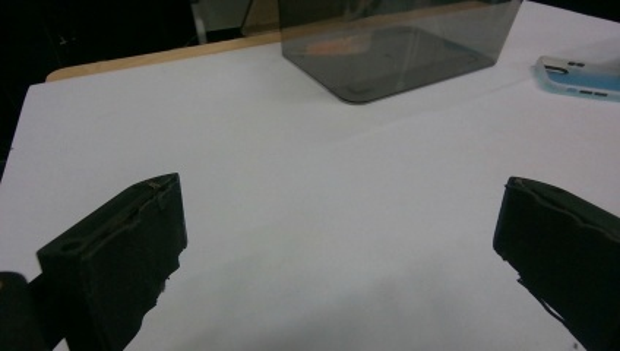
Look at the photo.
Query: Say which is more distant from the camera: point (79, 78) or point (462, 302). Answer in a sentence.
Result: Of point (79, 78) and point (462, 302), the camera is farther from point (79, 78).
Query: Can you tell how far point (449, 240) is from the camera in inches? Answer in a sentence.
Result: Along the camera's viewing axis, point (449, 240) is 7.5 inches out.
Query: Camera distance of point (157, 307) in inches? Answer in a sentence.
Result: Point (157, 307) sits 6.3 inches from the camera.
Query: Tell me by how much point (309, 160) is farther from the camera than point (540, 221). Give it in inches. Answer in a sentence.
Result: In this image, point (309, 160) is behind point (540, 221) by roughly 6.8 inches.
Query: Distance from point (157, 307) to point (40, 209) in inches? Answer in a sentence.
Result: The direct distance between point (40, 209) and point (157, 307) works out to 4.8 inches.
